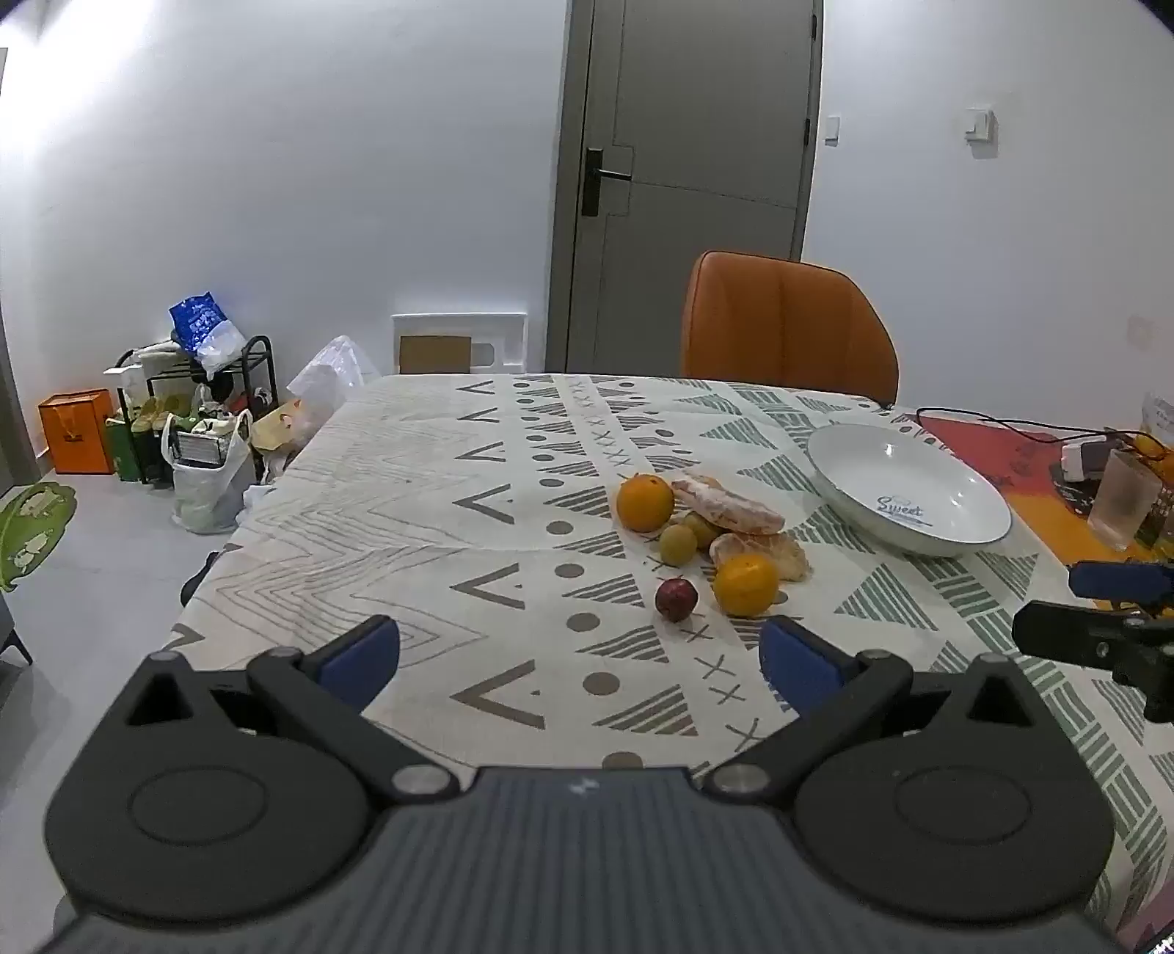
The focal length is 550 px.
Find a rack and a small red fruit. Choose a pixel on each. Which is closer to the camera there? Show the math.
Rack: at (267, 350), depth ≈ 166.0 cm
Small red fruit: at (676, 599), depth ≈ 30.2 cm
Compare the depths: 30.2 < 166.0
Answer: small red fruit
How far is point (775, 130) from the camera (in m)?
1.522
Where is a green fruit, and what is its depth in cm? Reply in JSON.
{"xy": [677, 544], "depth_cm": 35.1}
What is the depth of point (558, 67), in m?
1.365
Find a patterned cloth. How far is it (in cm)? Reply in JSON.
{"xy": [441, 514], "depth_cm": 37.8}
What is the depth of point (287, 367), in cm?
174.0
